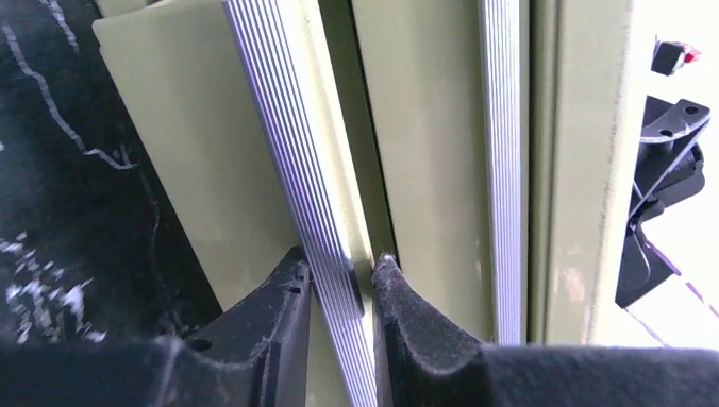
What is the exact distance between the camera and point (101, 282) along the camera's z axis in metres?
0.133

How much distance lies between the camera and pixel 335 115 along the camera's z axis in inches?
4.43

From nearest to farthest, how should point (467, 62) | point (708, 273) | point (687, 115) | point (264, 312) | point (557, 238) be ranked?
point (264, 312) < point (467, 62) < point (557, 238) < point (687, 115) < point (708, 273)

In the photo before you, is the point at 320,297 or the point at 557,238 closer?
the point at 320,297

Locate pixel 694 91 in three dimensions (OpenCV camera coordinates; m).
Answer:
(0.461, -0.154, 0.637)

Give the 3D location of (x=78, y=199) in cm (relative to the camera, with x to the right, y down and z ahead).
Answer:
(-8.0, -0.1, 12.8)

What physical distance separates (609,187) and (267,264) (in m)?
0.126

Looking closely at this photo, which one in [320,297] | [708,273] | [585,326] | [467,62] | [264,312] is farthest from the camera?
[708,273]

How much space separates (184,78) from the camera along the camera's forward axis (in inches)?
4.52

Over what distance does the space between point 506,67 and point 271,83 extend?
86 mm

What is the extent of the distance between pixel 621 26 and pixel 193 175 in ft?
0.446

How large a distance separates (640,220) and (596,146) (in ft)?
0.971

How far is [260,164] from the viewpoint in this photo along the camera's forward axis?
0.411ft

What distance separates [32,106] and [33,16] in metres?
0.026

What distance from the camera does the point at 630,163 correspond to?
0.551 feet

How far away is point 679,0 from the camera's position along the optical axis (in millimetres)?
594

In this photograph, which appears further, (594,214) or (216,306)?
(216,306)

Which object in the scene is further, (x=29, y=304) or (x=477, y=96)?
(x=477, y=96)

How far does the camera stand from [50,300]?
114 mm

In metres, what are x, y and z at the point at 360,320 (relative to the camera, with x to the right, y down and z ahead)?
(0.000, 0.036, 0.141)

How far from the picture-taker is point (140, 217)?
0.156 m

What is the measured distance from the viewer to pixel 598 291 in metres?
0.200

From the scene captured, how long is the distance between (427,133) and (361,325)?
0.080m
